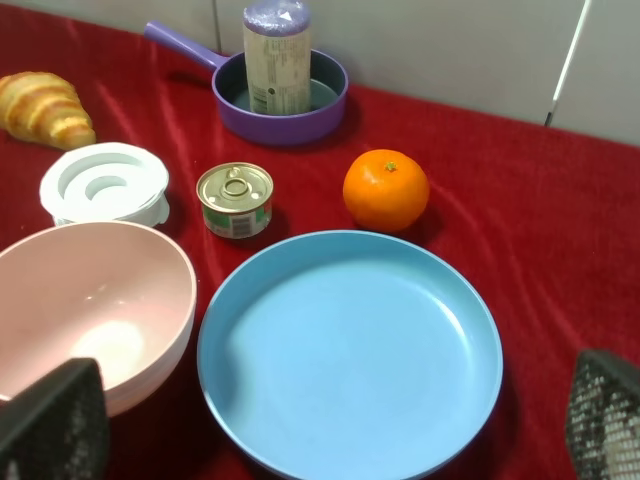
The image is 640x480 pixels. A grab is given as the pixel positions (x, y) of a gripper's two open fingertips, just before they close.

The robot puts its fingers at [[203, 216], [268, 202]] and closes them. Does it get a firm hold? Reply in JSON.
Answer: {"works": false, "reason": "too_narrow"}

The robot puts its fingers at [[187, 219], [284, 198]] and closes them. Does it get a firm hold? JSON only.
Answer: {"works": true}

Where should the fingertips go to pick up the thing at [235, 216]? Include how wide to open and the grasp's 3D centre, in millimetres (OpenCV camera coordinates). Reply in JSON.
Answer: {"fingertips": [[186, 212], [285, 205]], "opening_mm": 88, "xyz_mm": [-76, -29, 544]}

